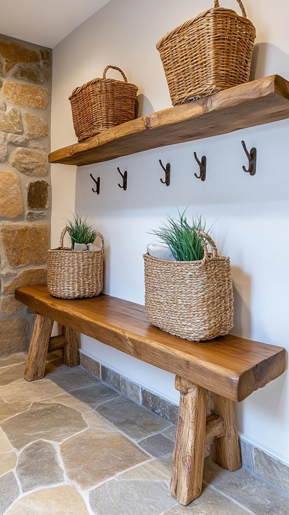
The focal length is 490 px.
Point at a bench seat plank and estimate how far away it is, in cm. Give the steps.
Pixel: (163, 348)
Edge pixels: (15, 293), (275, 377)
Apparent span = √((275 - 15)² + (377 - 293)²) = 273 px
Real span ≈ 105.5 cm
Distance = focal length × real span / apparent span = 490 × 105.5 / 273 = 189.4 cm
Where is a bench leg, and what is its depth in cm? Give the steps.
Pixel: (189, 442)
Edge pixels: (185, 504), (191, 383)
Apparent span = √((191 - 185)² + (504 - 383)²) = 121 px
Real span ≈ 45.2 cm
Distance = focal length × real span / apparent span = 490 × 45.2 / 121 = 183.0 cm
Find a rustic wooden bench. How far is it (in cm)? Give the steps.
Pixel: (174, 355)
Edge pixels: (17, 289), (233, 415)
Apparent span = √((233 - 17)² + (415 - 289)²) = 250 px
Real span ≈ 97.0 cm
Distance = focal length × real span / apparent span = 490 × 97.0 / 250 = 190.1 cm
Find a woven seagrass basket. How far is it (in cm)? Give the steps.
Pixel: (190, 295)
Edge pixels: (144, 268), (232, 318)
Apparent span = √((232 - 144)² + (318 - 268)²) = 101 px
Real span ≈ 39.2 cm
Distance = focal length × real span / apparent span = 490 × 39.2 / 101 = 190.2 cm
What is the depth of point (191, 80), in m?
1.795
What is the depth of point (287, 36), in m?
1.789
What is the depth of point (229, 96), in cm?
167.2
